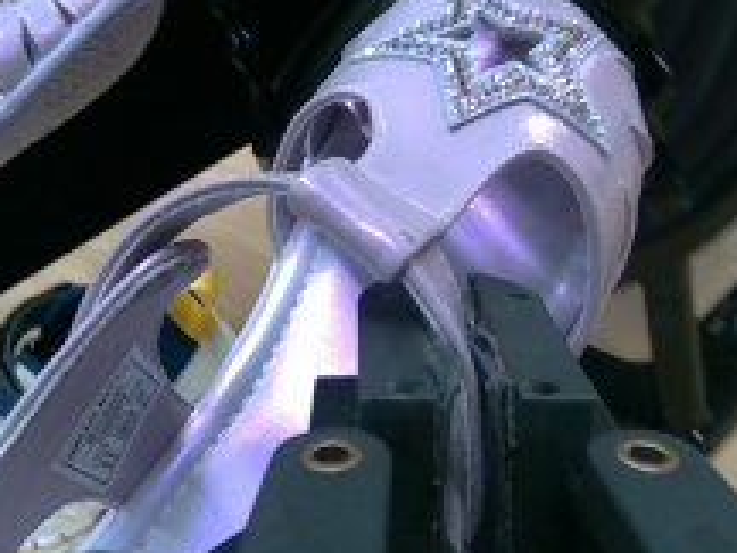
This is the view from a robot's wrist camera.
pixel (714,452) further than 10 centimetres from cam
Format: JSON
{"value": true}
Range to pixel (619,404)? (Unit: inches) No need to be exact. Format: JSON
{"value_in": 11}
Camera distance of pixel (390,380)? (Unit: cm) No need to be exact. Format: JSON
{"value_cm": 8}
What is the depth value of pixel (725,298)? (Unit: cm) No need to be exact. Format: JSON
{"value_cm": 32}
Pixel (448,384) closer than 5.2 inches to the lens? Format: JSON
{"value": true}
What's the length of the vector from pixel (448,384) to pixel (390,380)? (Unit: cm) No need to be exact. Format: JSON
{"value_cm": 1}
